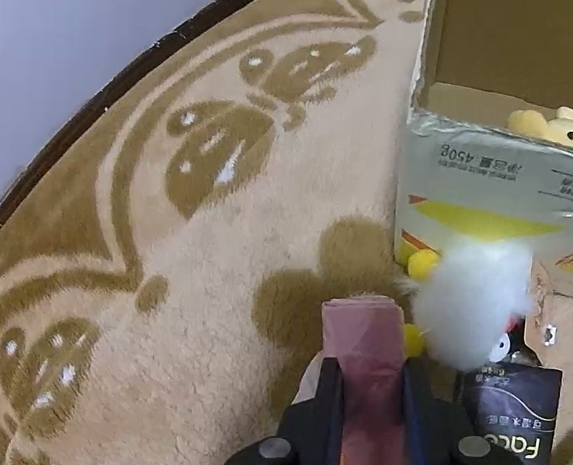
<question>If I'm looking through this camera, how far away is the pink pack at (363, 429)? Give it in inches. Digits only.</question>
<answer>3.9</answer>
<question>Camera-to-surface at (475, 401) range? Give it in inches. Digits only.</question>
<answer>5.5</answer>
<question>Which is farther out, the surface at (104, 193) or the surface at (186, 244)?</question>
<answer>surface at (104, 193)</answer>
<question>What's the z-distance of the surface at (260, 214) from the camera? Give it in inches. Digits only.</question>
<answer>9.0</answer>
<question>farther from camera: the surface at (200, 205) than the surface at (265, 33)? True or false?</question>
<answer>False</answer>
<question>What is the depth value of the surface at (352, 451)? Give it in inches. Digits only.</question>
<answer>3.9</answer>
